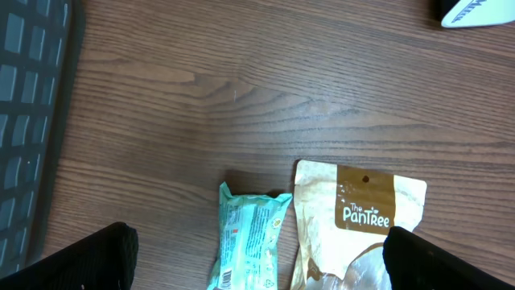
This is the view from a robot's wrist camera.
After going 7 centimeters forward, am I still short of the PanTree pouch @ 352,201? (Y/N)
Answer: Y
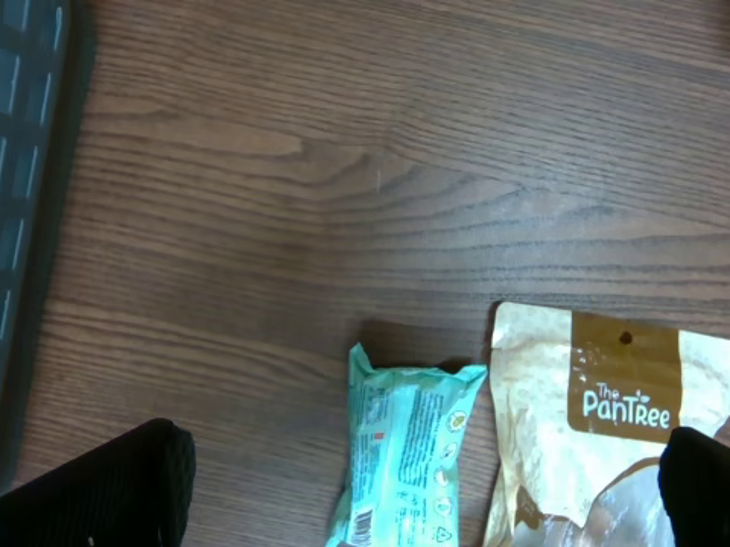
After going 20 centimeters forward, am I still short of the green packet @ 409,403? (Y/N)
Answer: N
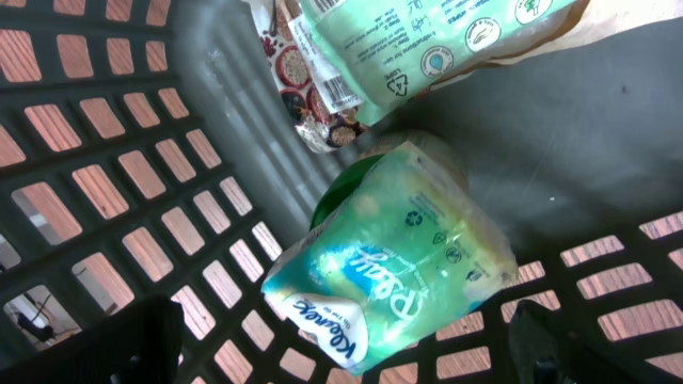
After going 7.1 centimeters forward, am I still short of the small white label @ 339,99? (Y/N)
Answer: Y
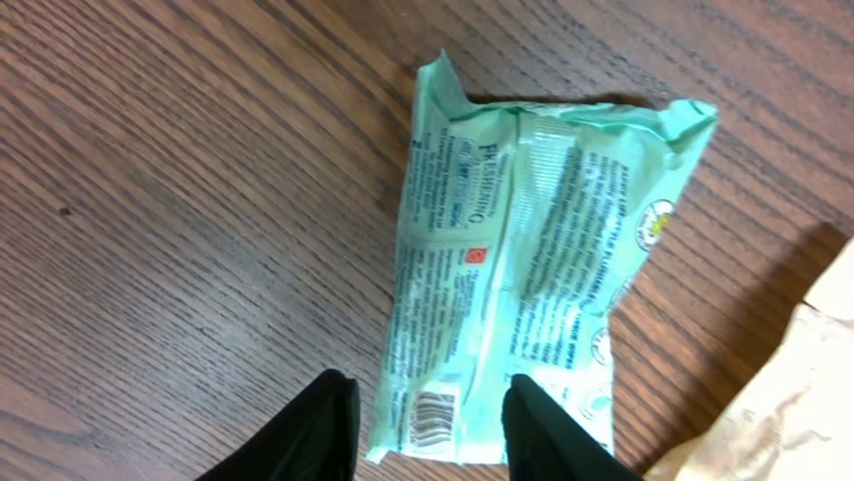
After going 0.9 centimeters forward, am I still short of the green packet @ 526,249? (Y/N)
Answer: Y
